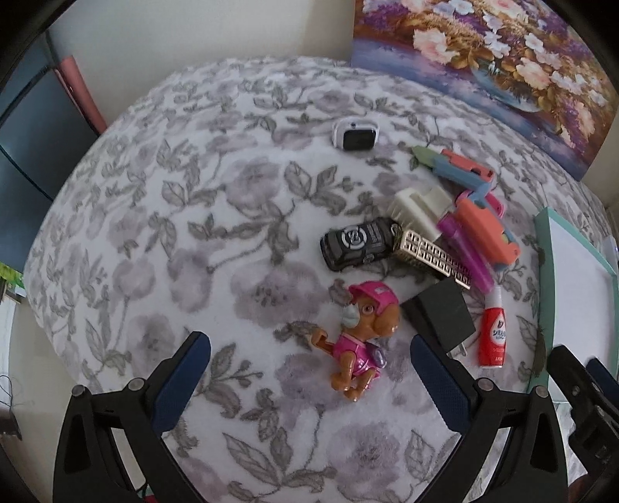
**checking depth order, the point at (211, 450) or the point at (160, 232) nearer the camera?**
The point at (211, 450).

**From where this photo was taken, how far away is the point at (324, 258)? Give it in centimetres.**
Around 19.5cm.

**How much is the distance from the point at (154, 355) to the point at (160, 232)? Give it in centimetres.**
Around 12.8cm.

**Kindly provide the distance between the point at (211, 450) and the point at (415, 277). Give it in centimetres.**
Around 23.2cm.

**What's the camera depth reading for the point at (445, 272)? Give it in centimetres.**
Around 17.1cm.

**Find the depth of the point at (154, 355). Give it in centimetres.**
Around 17.3cm.

**Quick sanity check: the point at (200, 396) more than 7.3cm out from the camera? Yes or no?**
Yes.

